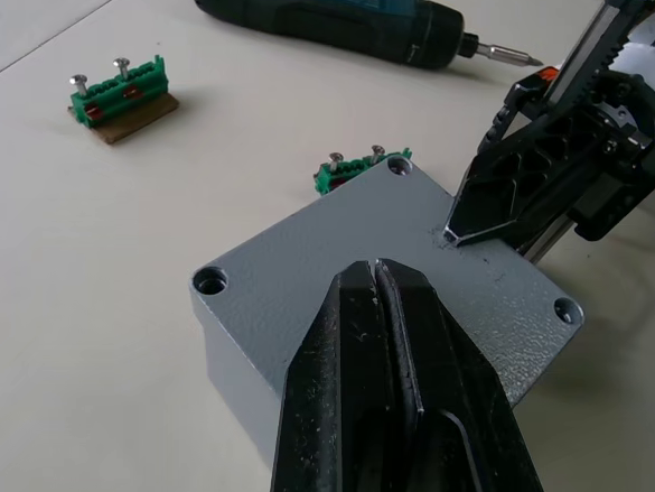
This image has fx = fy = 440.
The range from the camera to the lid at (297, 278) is 11.0 centimetres.
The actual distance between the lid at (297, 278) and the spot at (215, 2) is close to 22.7 centimetres.
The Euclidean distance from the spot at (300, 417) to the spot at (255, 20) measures 27.0 centimetres.
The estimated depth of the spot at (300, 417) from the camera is 5.9 centimetres.
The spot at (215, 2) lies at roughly 26.4 centimetres from the camera.
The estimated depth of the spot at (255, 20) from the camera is 27.1 centimetres.
